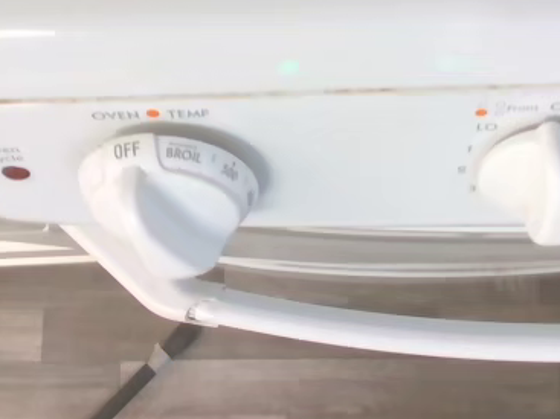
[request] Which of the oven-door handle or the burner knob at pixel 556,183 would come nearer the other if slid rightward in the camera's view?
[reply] the oven-door handle
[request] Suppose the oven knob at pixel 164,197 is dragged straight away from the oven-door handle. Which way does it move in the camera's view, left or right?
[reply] left
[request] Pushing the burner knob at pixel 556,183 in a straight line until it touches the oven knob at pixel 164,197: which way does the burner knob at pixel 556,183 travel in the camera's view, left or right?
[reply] left
